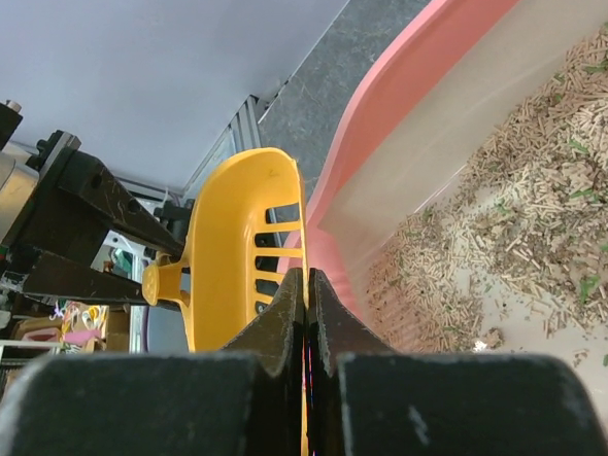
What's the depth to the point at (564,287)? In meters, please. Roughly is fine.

0.26 meters, roughly.

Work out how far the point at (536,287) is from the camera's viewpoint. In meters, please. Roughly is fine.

Around 0.27 meters.

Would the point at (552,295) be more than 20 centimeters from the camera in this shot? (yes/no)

Yes.

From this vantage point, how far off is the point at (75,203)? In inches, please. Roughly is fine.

9 inches from the camera.

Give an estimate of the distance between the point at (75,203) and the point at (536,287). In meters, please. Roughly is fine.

roughly 0.29 meters

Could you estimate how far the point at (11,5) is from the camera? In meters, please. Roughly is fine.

Close to 0.54 meters.

